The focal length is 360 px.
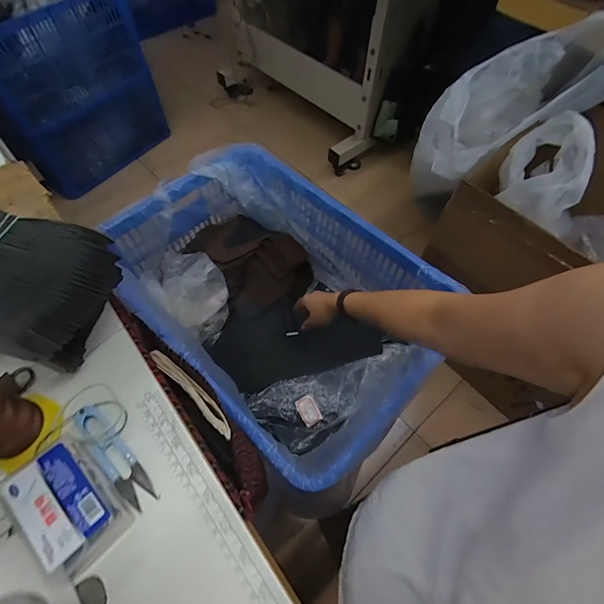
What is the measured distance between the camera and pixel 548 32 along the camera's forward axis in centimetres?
71.6

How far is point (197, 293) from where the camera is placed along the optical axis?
76.7 cm

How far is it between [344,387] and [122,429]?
0.464 m

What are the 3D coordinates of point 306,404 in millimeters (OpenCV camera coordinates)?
(10, 196, 684)

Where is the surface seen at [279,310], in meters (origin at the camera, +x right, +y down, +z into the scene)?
(-0.048, 0.018, 0.756)

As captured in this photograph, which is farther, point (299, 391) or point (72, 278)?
point (299, 391)

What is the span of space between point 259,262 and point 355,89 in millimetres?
973

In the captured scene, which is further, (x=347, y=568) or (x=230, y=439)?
(x=347, y=568)

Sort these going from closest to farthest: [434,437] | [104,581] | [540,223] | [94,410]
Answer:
[104,581] → [94,410] → [540,223] → [434,437]

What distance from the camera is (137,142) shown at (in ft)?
5.179

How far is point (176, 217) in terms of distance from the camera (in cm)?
75.6

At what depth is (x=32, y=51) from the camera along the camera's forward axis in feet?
3.654

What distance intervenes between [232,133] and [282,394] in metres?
1.436

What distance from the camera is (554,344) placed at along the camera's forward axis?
242mm

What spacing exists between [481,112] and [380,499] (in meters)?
0.818

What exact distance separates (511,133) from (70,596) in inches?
38.58

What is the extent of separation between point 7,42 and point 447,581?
161.4cm

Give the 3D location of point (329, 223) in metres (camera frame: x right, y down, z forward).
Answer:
(0.057, -0.164, 0.743)

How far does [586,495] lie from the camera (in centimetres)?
21.4

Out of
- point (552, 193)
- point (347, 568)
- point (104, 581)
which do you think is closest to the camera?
point (104, 581)

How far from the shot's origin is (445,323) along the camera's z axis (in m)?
0.380

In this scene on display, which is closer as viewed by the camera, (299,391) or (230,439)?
(230,439)

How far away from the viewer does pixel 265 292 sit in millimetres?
757
